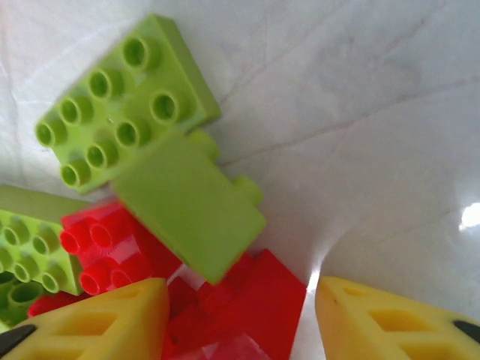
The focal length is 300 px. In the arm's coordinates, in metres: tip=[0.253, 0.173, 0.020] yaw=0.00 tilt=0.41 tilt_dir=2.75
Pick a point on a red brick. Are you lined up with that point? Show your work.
Red brick: pixel (251, 296)
Where the gripper would land: (241, 292)
Offset right in the picture ≈ 0.006 m
Offset up in the picture ≈ 0.006 m
Picture right, in the arm's axes = (cos(yaw), sin(yaw)) = (cos(0.00), sin(0.00)) = (1.000, 0.000)
Picture up, in the arm's axes = (-sin(yaw), cos(yaw)) = (0.000, 1.000)
Move = offset right × picture right + offset up × picture up = 0.006 × (1.000, 0.000) + 0.006 × (0.000, 1.000) = (0.006, 0.006) m
Target = tip + move = (0.253, 0.173) + (0.006, 0.006) = (0.259, 0.179) m
Distance to move = √(0.006² + 0.006²) = 0.008 m
Lined up (within 0.02 m)? 0.008 < 0.02, so yes
